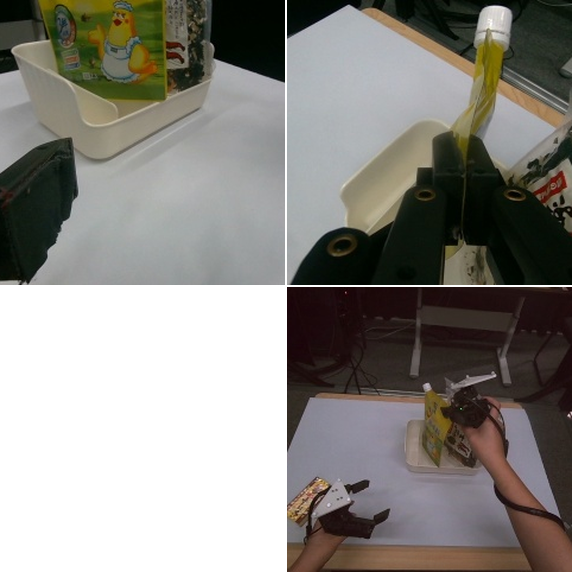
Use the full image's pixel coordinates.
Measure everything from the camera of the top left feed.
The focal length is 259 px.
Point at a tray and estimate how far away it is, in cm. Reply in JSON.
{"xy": [77, 112], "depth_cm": 23.4}
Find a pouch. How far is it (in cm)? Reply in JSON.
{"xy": [107, 41], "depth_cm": 26.1}
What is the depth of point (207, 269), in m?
0.195
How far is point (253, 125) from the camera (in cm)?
37.8
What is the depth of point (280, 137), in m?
0.360
